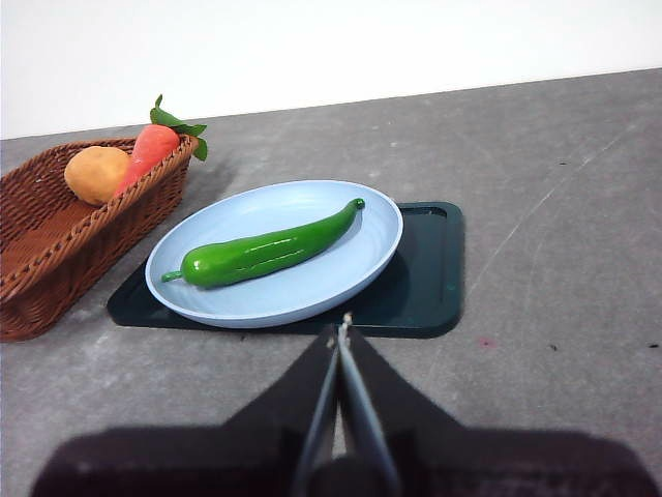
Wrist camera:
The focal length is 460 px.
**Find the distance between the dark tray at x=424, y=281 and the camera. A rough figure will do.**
13 inches

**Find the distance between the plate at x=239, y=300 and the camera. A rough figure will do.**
13 inches

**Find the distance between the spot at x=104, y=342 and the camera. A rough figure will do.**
13 inches

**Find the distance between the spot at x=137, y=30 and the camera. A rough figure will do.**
28 inches

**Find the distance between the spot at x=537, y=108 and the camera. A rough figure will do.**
23 inches

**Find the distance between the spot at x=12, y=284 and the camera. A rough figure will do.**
12 inches

